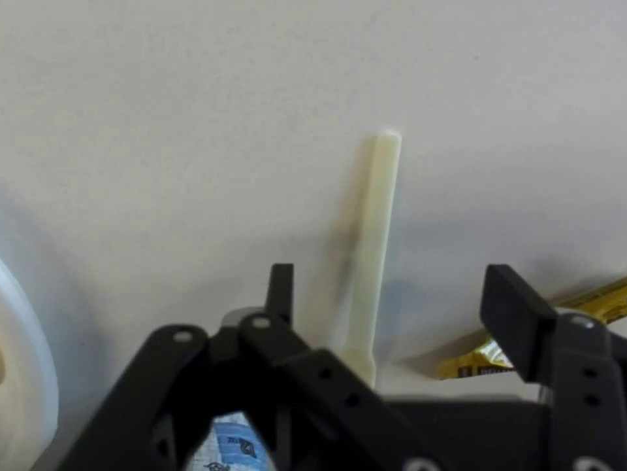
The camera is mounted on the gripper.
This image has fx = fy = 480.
The white fork at 373,243 and the white plate at 32,334 are 13.8 cm apart.
By my estimate, the yellow packet at 624,298 is 19.7 cm from the camera.
Measured from the camera, the white plate at 32,334 is 18.4 cm away.
